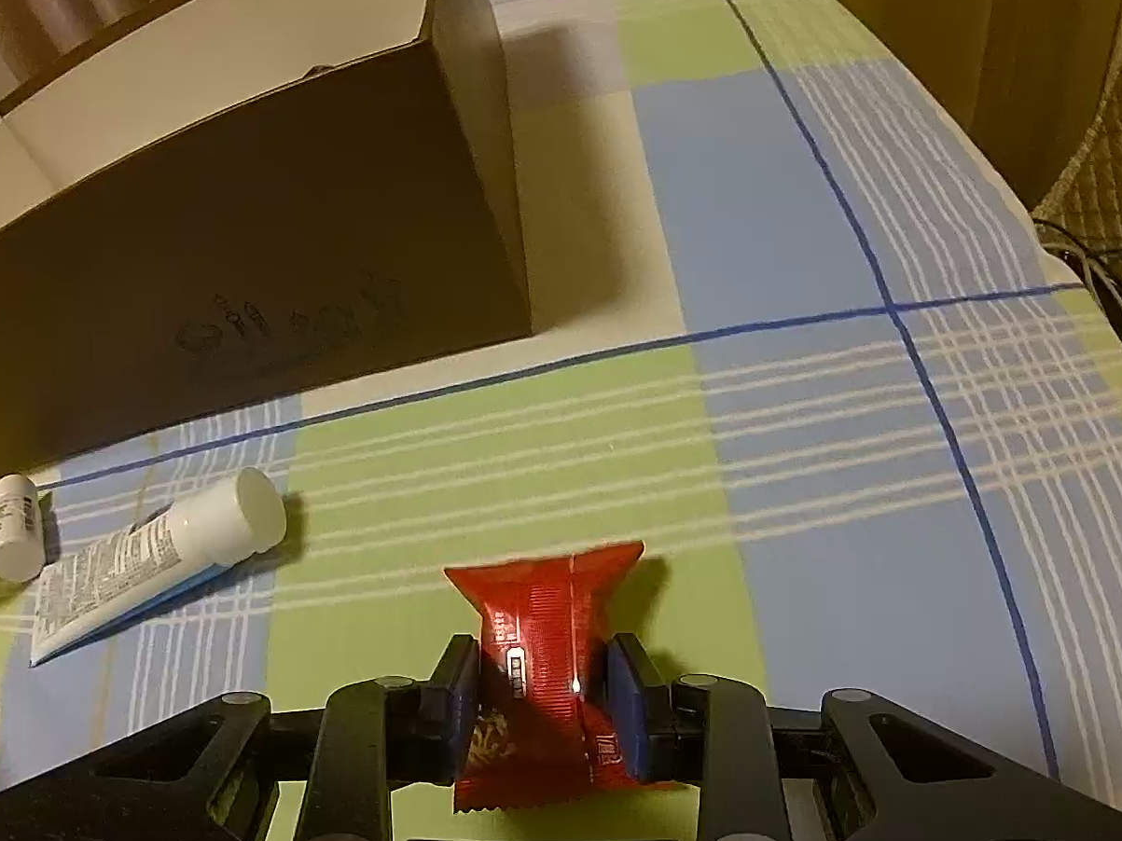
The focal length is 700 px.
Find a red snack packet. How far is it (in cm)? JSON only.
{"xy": [540, 745], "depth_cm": 13.5}
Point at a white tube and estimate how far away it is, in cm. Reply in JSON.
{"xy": [208, 530], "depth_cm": 20.6}
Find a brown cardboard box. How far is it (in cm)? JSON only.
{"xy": [198, 219], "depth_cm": 18.0}
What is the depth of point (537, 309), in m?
0.25
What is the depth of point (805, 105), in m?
0.28
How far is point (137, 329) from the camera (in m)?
0.22
